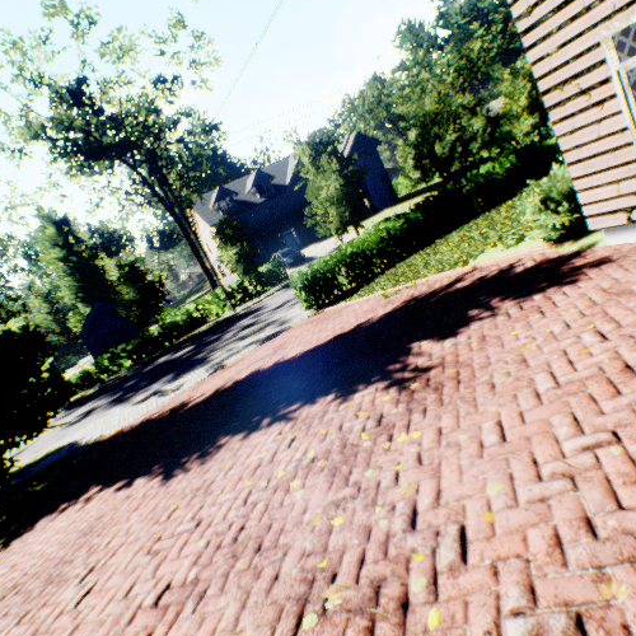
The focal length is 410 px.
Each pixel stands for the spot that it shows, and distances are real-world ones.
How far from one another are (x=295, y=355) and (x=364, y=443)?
5.64 m

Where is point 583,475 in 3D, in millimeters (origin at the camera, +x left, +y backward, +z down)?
(-1586, -2602, 944)

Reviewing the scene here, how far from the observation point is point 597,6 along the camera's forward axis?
457cm

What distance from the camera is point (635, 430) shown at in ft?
9.00

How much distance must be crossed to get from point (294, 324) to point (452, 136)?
1321 cm

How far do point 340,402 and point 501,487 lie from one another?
8.77 ft

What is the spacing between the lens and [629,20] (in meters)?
4.43

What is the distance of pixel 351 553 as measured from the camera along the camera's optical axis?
2.84 metres

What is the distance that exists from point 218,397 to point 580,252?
770 cm

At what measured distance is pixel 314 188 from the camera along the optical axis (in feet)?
61.3

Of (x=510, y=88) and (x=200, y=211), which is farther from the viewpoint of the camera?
(x=200, y=211)

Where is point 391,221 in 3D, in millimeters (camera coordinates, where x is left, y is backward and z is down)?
(-3076, -17749, -4178)

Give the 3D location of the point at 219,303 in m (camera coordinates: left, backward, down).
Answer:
(7.91, -31.63, -1.19)

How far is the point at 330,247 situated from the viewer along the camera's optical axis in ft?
128

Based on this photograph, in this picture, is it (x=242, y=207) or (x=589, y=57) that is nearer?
(x=589, y=57)

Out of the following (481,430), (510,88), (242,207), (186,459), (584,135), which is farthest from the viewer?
(242,207)

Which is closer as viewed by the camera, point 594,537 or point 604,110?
point 594,537

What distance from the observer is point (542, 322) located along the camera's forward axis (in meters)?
4.74

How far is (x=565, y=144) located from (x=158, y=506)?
23.1ft

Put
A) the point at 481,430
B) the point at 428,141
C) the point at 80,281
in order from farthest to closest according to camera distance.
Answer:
the point at 80,281, the point at 428,141, the point at 481,430

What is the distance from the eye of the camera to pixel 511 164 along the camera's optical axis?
2055cm

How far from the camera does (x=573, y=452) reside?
2.80m

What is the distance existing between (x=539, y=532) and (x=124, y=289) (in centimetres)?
2622
